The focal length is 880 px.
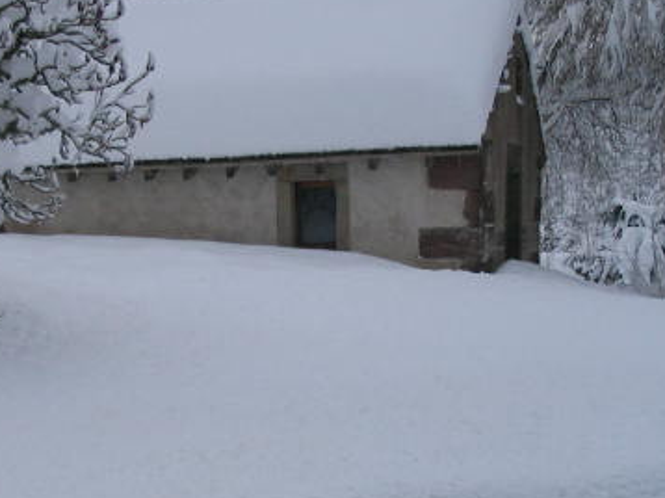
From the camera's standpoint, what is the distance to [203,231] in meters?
11.7

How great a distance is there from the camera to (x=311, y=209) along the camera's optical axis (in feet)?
42.9

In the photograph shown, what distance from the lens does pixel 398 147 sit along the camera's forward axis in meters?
10.7

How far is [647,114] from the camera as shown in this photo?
13043 millimetres

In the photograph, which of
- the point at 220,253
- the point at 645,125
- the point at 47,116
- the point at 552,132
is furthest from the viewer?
the point at 552,132

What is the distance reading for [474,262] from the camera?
1120 centimetres

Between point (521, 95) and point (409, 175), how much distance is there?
3.82 m

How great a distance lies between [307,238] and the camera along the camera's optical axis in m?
13.0

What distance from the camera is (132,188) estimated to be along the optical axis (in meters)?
11.8

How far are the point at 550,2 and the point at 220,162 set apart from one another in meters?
6.15

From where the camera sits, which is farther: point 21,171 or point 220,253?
point 220,253

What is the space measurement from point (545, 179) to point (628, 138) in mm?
1509

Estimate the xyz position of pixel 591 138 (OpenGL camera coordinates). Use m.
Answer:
(4.26, 1.83, -15.23)

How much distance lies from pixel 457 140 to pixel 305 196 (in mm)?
3025

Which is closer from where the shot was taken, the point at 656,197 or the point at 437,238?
the point at 437,238

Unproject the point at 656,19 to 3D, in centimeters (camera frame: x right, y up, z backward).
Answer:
(394, 281, -1138)

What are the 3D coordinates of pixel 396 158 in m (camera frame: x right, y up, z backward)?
(0.78, 1.12, -11.14)

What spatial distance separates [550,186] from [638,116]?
8.29ft

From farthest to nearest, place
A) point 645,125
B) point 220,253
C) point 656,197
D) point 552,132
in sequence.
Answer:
point 656,197
point 552,132
point 645,125
point 220,253

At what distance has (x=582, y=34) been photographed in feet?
44.5

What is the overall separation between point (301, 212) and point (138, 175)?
254cm

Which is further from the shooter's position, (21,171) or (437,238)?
(437,238)

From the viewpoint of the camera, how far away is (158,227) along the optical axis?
1177 centimetres
